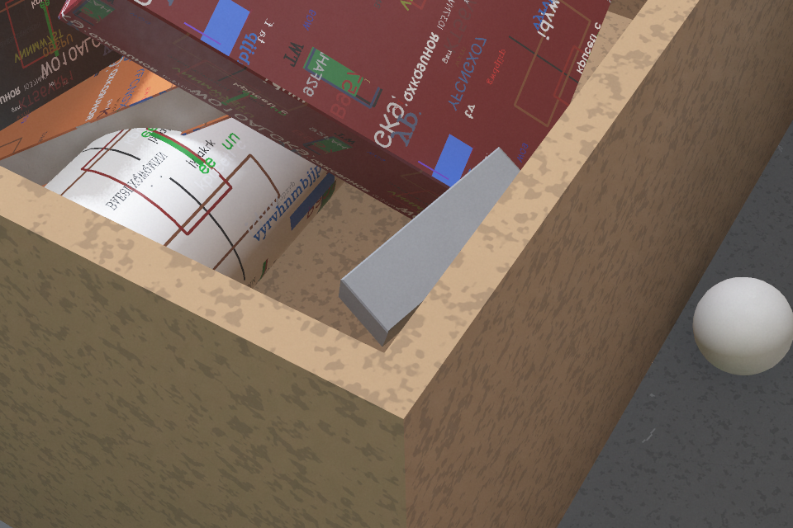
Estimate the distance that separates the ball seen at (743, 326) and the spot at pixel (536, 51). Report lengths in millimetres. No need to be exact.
138 mm

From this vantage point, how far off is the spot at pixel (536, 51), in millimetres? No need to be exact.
441 mm

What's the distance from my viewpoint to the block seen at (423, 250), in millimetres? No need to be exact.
391 mm

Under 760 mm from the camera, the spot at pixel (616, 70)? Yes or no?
yes

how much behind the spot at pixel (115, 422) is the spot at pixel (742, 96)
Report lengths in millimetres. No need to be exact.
113 mm

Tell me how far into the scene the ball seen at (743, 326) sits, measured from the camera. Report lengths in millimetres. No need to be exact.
484 mm

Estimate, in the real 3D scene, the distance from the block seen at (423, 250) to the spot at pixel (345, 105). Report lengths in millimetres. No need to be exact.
56 mm

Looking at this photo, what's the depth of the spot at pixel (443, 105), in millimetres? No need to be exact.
423 mm

